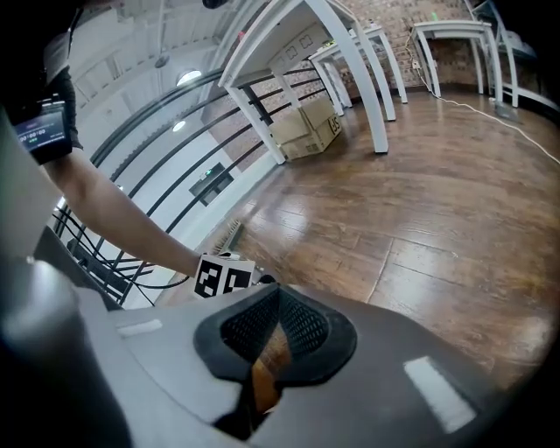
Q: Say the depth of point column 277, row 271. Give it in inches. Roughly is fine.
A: About 15 in from the camera.
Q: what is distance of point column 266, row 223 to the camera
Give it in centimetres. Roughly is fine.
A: 56 cm or so.
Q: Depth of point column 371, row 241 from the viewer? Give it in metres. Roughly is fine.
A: It's roughly 0.28 m from the lens.
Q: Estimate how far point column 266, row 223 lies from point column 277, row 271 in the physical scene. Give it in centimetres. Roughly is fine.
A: Somewhere around 24 cm.
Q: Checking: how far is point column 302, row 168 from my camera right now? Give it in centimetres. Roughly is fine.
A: It's about 74 cm away.
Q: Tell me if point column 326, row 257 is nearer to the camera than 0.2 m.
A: no
